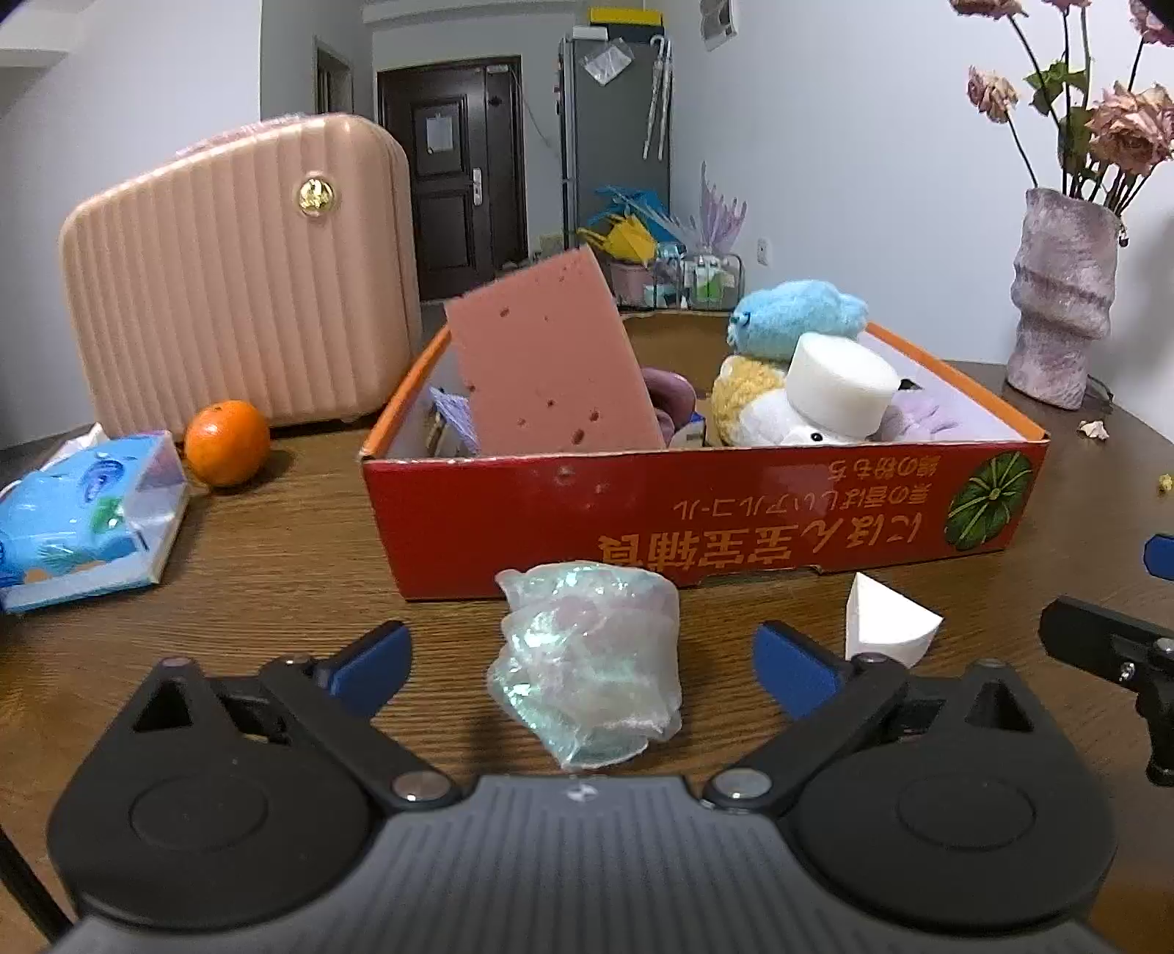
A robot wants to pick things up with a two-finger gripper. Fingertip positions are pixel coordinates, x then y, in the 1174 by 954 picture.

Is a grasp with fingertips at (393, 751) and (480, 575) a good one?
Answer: No

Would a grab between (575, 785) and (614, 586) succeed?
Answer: Yes

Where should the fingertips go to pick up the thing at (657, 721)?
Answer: [[459, 630], [712, 674]]

